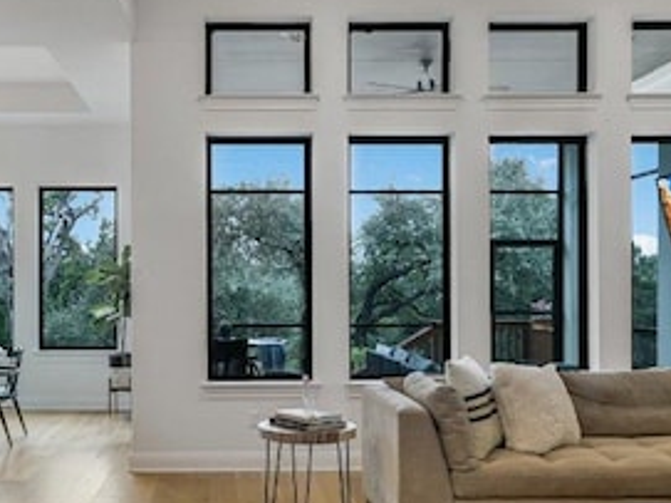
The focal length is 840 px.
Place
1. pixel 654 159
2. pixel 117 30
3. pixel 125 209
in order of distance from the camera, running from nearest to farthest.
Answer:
pixel 117 30, pixel 654 159, pixel 125 209

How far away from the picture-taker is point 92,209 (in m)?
8.94

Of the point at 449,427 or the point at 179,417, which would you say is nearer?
the point at 449,427

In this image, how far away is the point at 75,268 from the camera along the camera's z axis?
883 centimetres

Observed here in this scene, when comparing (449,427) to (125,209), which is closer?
(449,427)

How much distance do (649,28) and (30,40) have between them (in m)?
4.40

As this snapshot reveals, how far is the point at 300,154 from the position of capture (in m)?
6.08

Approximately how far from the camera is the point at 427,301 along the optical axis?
20.0 ft

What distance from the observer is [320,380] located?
228 inches

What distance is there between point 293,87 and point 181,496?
2.91m

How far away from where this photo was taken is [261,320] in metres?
5.94

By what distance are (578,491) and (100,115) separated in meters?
6.26

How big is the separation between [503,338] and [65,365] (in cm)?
485

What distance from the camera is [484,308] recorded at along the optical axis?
19.6 feet

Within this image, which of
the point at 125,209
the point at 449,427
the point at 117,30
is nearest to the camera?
the point at 449,427

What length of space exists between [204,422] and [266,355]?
2.14ft

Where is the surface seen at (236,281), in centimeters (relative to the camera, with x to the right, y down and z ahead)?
(-72, 22, 592)

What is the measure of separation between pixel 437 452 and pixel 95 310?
18.4 ft

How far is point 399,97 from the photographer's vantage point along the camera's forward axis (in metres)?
5.94

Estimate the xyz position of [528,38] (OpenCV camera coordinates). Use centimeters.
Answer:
(135, -151, 629)

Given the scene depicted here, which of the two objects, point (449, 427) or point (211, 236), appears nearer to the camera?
point (449, 427)

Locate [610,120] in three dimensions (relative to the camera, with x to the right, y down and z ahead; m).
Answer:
(1.87, -0.90, 6.11)

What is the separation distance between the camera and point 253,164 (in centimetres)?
605
